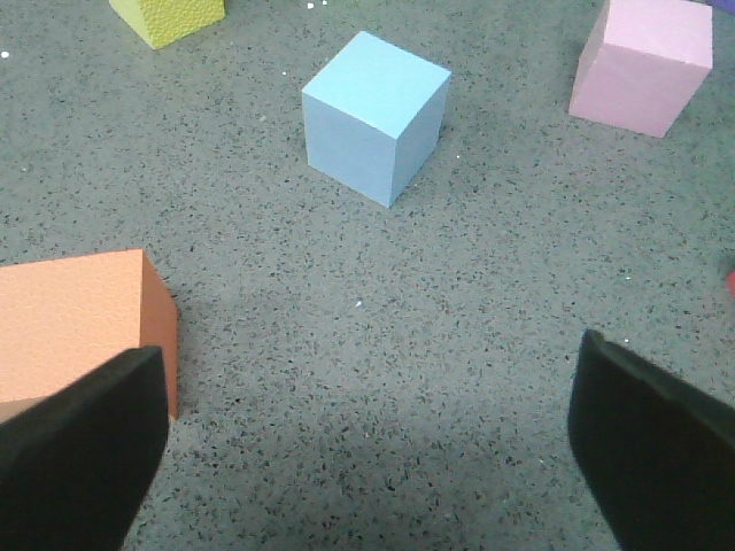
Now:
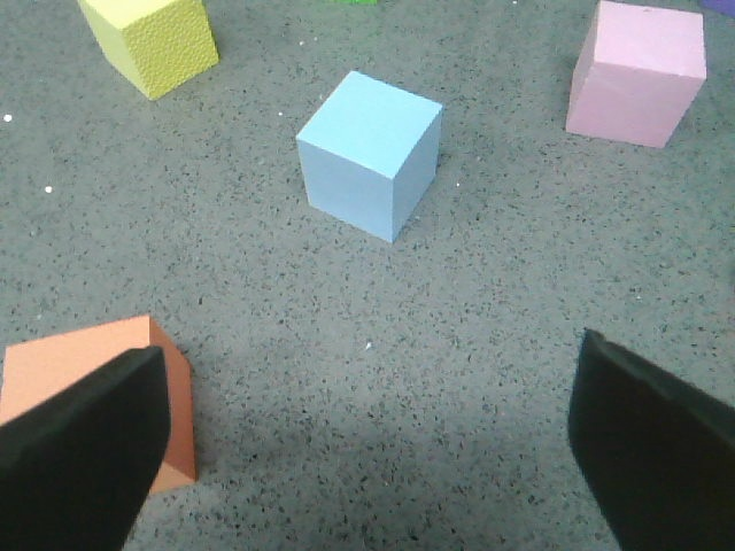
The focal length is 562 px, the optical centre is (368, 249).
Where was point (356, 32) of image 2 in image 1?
[366, 1]
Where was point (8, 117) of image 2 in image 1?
[5, 54]
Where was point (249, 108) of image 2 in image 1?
[253, 65]
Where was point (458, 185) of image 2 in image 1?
[459, 157]
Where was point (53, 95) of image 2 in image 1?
[54, 36]
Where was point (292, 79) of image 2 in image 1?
[298, 41]
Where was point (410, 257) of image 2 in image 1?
[406, 223]
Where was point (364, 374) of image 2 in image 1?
[352, 331]
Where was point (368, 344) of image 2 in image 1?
[358, 303]
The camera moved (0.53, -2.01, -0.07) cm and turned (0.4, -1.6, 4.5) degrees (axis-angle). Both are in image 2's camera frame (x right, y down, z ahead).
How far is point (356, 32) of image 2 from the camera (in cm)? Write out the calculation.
Match in image 1: (366, 1)
Lens distortion: small
Corrected for the turn = (366, 1) rotated by (-0.4, 1.6, -4.5) degrees = (362, 6)
Disparity in y = 6 - 32 = -26 px
Pixels from centre = 6 - 249 = -243 px
Depth = (focal length * move down - pixels from centre * move ahead) / disparity = (562 * (-2.01) - (-243) * (-0.07)) / (-26) = (-1129.62 - 17.01) / (-26) = -1146.63 / (-26) = 44.1 cm
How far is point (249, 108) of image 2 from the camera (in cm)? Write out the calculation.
Match in image 1: (253, 65)
Lens distortion: small
Corrected for the turn = (253, 65) rotated by (-0.4, 1.6, -4.5) degrees = (256, 79)
Disparity in y = 79 - 108 = -29 px
Pixels from centre = 79 - 249 = -170 px
Depth = (focal length * move down - pixels from centre * move ahead) / disparity = (562 * (-2.01) - (-170) * (-0.07)) / (-29) = (-1129.62 - 11.9) / (-29) = -1141.52 / (-29) = 39.4 cm
